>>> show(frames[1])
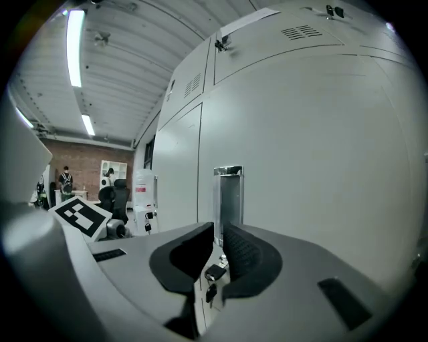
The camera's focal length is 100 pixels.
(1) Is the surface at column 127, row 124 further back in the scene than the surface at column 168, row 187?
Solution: yes
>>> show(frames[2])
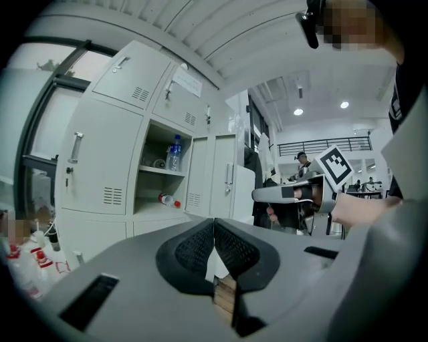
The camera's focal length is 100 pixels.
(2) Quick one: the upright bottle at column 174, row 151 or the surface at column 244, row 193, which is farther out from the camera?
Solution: Probably the surface at column 244, row 193.
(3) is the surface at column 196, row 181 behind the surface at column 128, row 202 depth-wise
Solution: yes
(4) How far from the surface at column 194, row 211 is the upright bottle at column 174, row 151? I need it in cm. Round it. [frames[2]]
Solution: About 36 cm apart.
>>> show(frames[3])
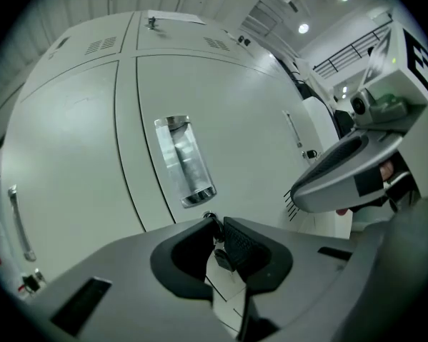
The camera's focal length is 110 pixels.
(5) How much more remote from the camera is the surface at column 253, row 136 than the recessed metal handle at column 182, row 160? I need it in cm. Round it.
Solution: Approximately 5 cm.
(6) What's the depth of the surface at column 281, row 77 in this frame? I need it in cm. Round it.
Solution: I'd estimate 32 cm.
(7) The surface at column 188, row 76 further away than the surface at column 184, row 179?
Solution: yes
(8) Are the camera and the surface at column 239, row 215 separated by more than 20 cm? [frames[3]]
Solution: no
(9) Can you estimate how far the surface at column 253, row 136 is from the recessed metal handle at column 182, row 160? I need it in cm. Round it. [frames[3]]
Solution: Roughly 12 cm.
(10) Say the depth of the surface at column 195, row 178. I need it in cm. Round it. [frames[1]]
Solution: It's about 18 cm away.
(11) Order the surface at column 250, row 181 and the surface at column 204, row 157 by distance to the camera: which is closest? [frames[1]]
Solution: Looks like the surface at column 250, row 181.
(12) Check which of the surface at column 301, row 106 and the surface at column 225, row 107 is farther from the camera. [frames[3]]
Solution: The more distant is the surface at column 301, row 106.
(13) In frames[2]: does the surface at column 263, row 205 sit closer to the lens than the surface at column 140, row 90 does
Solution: no
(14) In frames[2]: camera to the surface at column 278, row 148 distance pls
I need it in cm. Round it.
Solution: Maybe 592 cm.
